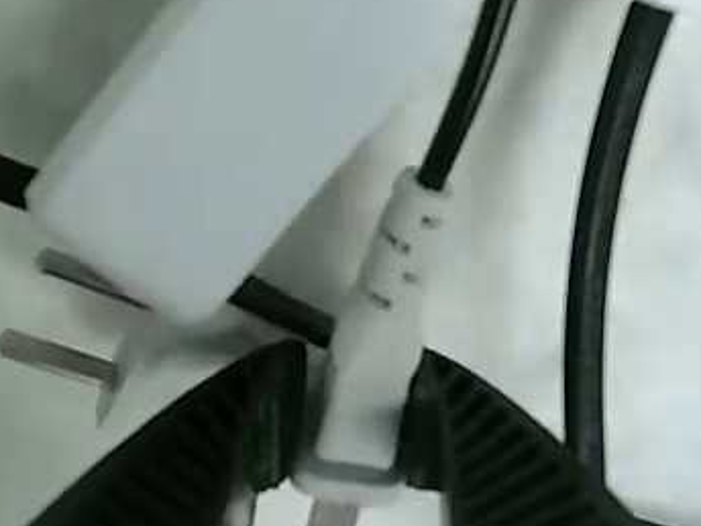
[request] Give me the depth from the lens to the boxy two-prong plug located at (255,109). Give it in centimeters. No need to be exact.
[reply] 8 centimeters
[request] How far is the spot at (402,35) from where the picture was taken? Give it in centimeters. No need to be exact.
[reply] 8 centimeters
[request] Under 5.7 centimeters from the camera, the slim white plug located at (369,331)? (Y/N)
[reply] N
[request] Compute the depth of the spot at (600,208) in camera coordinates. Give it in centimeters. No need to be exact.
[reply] 11 centimeters
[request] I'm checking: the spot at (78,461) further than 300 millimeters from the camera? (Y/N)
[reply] N
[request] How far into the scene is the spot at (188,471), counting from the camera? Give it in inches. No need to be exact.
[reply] 4 inches
